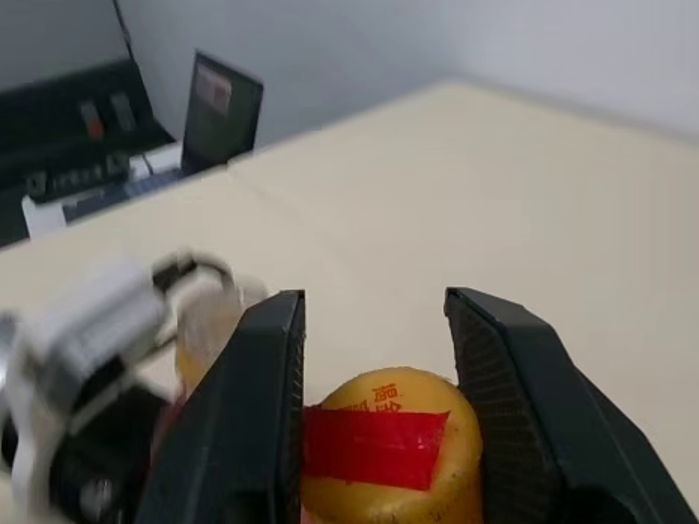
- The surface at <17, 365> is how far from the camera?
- The z-distance from the camera to the surface at <17, 365> is 0.176 metres.
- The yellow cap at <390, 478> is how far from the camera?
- The z-distance from the camera to the yellow cap at <390, 478> is 0.076 metres.
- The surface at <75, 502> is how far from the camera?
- The z-distance from the camera to the surface at <75, 502> is 0.203 metres.
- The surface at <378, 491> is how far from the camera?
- The z-distance from the camera to the surface at <378, 491> is 0.076 metres.
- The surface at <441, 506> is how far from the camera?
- The z-distance from the camera to the surface at <441, 506> is 0.074 metres.
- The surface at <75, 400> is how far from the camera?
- The z-distance from the camera to the surface at <75, 400> is 0.181 metres.
